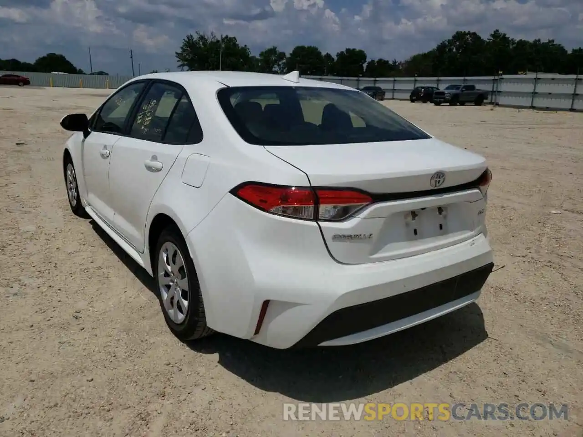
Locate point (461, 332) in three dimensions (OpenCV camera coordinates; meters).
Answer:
(1.18, 0.79, 3.31)

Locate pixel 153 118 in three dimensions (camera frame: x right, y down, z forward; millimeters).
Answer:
(-1004, -726, 3463)

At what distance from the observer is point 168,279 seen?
10.0 ft

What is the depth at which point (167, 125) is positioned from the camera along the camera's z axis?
10.6 ft

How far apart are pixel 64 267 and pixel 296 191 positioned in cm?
279

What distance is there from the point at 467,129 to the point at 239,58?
62.9 m

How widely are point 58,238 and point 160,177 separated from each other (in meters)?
2.36

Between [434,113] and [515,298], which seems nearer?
[515,298]

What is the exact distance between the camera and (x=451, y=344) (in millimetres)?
3156

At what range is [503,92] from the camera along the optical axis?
119ft

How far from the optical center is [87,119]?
465 cm

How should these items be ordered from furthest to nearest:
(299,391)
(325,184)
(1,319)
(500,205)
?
(500,205) → (1,319) → (299,391) → (325,184)

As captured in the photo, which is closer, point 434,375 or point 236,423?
point 236,423

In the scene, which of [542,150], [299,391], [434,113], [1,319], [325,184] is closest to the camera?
[325,184]

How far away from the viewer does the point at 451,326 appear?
11.1ft

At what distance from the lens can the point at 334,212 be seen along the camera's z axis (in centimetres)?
227

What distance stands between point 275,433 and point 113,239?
2350 millimetres

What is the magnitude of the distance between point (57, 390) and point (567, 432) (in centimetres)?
266

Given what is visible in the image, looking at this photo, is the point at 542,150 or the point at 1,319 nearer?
the point at 1,319

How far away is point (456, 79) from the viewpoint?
45.4 meters

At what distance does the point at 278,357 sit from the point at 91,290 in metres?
1.70

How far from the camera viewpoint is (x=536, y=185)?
7.63m

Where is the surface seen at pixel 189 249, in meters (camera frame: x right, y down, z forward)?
(-0.57, 0.17, 2.65)
